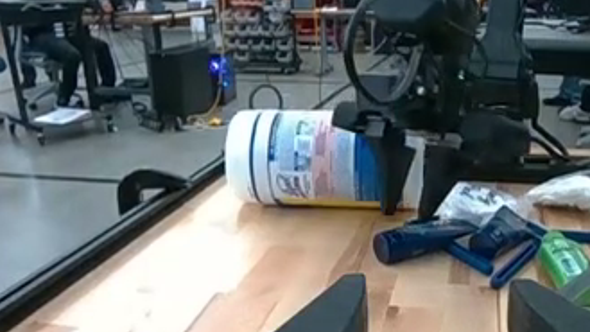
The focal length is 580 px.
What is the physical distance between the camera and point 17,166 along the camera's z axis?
2.906m

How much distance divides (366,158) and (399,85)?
6.5 centimetres

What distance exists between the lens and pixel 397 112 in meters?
0.426

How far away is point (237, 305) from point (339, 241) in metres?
0.096

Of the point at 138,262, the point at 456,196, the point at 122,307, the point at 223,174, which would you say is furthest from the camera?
the point at 223,174

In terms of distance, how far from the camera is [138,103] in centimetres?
366.9

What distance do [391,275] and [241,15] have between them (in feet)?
11.967

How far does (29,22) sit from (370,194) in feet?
11.139

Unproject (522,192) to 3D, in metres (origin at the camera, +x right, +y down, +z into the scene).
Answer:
(0.207, 0.024, 0.503)

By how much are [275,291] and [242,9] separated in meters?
3.648

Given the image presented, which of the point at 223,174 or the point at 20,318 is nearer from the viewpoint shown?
the point at 20,318

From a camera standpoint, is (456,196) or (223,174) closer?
(456,196)

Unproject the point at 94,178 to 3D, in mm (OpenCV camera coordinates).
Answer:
(-855, 59, 2677)

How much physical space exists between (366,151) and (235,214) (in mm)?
119

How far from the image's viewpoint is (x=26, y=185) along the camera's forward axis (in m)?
2.675

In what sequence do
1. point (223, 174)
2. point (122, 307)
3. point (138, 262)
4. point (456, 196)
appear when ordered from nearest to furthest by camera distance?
point (122, 307), point (138, 262), point (456, 196), point (223, 174)

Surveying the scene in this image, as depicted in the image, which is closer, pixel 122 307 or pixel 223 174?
pixel 122 307

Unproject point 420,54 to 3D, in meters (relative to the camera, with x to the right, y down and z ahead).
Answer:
(0.092, -0.081, 0.420)

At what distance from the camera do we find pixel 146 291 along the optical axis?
15.48 inches

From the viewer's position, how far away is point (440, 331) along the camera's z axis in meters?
0.324

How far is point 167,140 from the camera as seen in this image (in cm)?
302.9

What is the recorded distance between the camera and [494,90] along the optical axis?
0.448 metres

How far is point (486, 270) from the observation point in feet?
1.224
